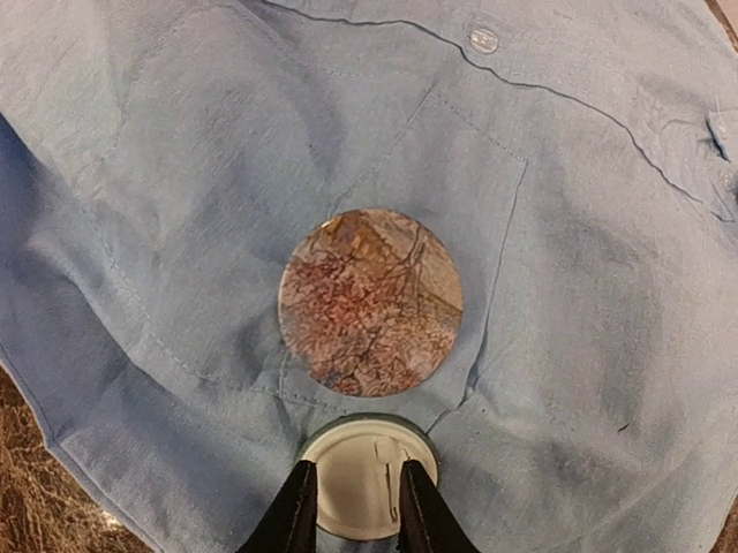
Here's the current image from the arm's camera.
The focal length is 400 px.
Based on the image, is the small shiny round disc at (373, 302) more than 1 inch across?
1) Yes
2) No
1)

Imagine sliding the round white button at (360, 452) to where the small shiny round disc at (373, 302) is: how far left/right, up/down and forward/back does it go, by the camera's axes?
1) right by 0.1 inches, then down by 1.7 inches, then back by 0.6 inches
2) right by 0.1 inches, then up by 1.7 inches, then back by 0.6 inches
2)

